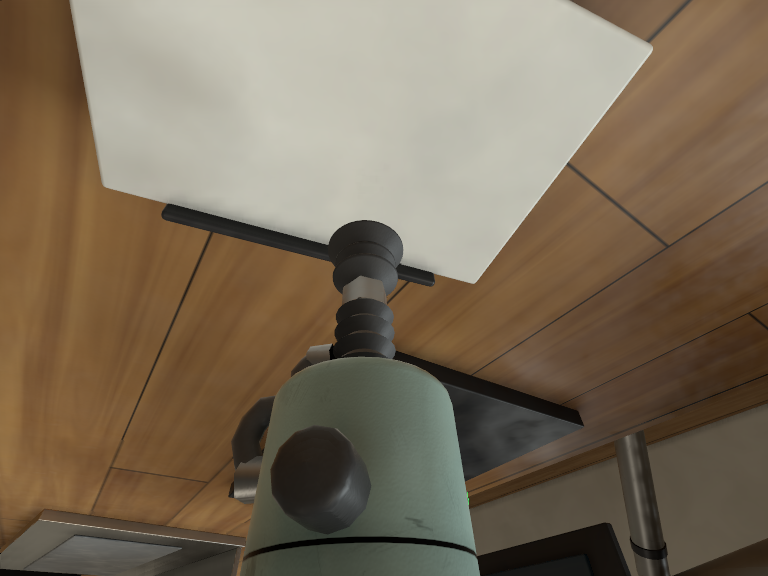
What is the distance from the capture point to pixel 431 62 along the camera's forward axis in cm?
12.7

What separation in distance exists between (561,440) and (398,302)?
0.35m

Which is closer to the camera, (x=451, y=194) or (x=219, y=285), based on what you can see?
(x=451, y=194)

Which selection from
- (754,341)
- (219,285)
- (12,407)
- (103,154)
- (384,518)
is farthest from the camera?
(12,407)

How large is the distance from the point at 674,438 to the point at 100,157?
3.25 metres

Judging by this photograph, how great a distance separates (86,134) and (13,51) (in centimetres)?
3.8

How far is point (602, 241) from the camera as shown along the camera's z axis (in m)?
0.25

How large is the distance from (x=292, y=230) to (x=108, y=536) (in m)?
0.88

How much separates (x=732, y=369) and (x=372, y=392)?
0.47 m

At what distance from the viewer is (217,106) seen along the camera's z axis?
0.442 feet

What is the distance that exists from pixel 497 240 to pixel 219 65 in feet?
0.44

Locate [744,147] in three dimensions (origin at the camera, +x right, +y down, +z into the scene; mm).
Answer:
(197, -77, 205)

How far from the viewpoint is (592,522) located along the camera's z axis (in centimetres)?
268.2

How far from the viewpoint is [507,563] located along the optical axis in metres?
0.42

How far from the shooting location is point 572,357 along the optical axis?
34.9 centimetres

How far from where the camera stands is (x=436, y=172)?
0.16 m

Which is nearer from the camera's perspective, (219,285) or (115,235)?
(115,235)

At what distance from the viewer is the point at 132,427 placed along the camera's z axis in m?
0.43

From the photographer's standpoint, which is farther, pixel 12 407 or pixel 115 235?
pixel 12 407

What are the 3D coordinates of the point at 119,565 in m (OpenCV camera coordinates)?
(-0.636, 0.668, 0.900)

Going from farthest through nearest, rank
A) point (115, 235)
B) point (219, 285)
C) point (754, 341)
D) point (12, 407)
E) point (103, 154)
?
point (12, 407)
point (754, 341)
point (219, 285)
point (115, 235)
point (103, 154)

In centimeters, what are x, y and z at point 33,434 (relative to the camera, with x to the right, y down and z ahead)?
(-40.6, 17.0, 43.4)

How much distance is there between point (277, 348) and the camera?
326 mm
